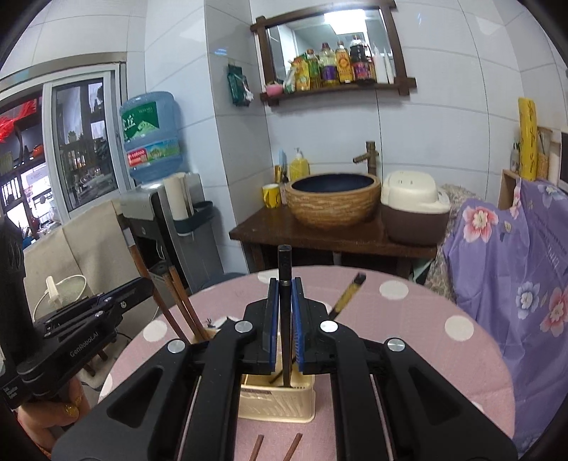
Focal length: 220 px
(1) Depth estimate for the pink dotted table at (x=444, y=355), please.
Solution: 26.1 centimeters
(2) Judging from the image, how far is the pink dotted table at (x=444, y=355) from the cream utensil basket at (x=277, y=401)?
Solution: 30.6 centimeters
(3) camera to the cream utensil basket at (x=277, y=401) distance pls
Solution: 17.8 centimeters
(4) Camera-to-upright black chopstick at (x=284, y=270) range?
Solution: 11.8 centimeters
